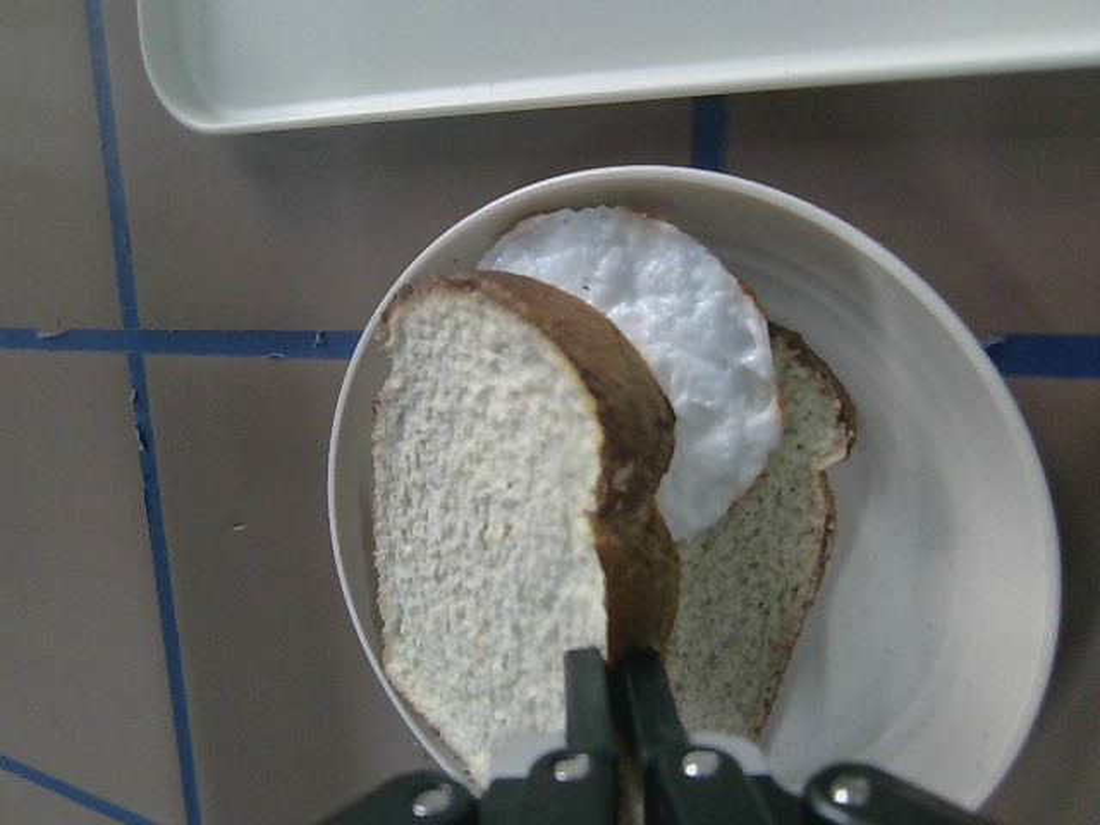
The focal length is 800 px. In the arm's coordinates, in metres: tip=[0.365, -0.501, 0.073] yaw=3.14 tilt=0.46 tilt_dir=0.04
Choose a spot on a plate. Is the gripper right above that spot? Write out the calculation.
Plate: pixel (922, 657)
Going straight down, the gripper lands at: (697, 602)
Error right in the image ≈ 0.055 m
Error up in the image ≈ -0.010 m
Image right, in the arm's axes = (cos(yaw), sin(yaw)) = (cos(3.14), sin(3.14)) = (-1.000, 0.002)
Image up, in the arm's axes = (-sin(yaw), cos(yaw)) = (-0.002, -1.000)
Move = error right × image right + error up × image up = 0.055 × (-1.000, 0.002) + (-0.010) × (-0.002, -1.000) = (-0.055, 0.010) m
Goal = tip + move = (0.365, -0.501) + (-0.055, 0.010) = (0.310, -0.491) m
Length of the move = √((-0.055)² + 0.010²) = 0.056 m
Lined up (within 0.02 m)? 0.056 ≥ 0.02, so no
